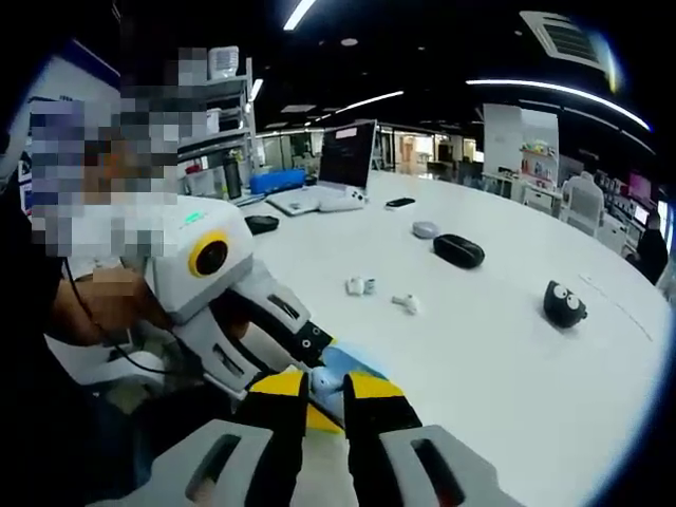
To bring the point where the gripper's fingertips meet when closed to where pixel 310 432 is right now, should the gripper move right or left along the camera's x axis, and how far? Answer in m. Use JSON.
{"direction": "left", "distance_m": 0.025}

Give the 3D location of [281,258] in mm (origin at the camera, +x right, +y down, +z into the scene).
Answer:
(-80, -15, 364)

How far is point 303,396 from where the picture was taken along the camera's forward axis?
0.270 feet

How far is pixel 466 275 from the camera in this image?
10.95 inches

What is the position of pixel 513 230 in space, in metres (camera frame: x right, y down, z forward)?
(0.469, -0.093, 0.420)

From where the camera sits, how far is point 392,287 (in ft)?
0.88

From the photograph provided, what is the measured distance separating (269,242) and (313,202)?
256 mm

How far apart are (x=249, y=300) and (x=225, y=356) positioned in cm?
4.4

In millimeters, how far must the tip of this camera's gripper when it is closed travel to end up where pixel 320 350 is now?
23

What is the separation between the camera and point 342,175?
28.86 inches

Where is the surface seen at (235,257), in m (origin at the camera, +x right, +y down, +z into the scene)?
(-0.059, -0.006, 0.131)

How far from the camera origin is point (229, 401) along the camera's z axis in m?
0.14

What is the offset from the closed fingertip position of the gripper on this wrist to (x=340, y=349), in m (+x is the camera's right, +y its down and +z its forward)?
(-0.005, -0.005, 0.002)

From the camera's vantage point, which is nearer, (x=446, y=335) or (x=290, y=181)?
(x=446, y=335)

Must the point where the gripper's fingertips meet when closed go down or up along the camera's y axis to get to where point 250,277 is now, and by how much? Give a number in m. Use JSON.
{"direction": "up", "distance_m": 0.048}

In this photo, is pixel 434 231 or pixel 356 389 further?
pixel 434 231

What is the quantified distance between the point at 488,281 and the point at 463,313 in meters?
0.09

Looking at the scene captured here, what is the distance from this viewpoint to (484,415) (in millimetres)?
111

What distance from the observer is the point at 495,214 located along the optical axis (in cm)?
53.2

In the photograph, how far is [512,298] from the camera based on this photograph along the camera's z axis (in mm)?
219

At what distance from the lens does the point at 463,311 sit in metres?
0.22

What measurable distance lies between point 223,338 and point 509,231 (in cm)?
60.4

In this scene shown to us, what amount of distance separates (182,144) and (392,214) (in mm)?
1945

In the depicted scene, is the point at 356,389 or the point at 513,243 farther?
the point at 513,243

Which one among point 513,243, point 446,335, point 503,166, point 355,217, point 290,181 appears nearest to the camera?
point 446,335

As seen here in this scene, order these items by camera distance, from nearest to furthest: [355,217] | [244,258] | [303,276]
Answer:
[244,258] < [303,276] < [355,217]

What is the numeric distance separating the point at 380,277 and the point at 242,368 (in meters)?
0.21
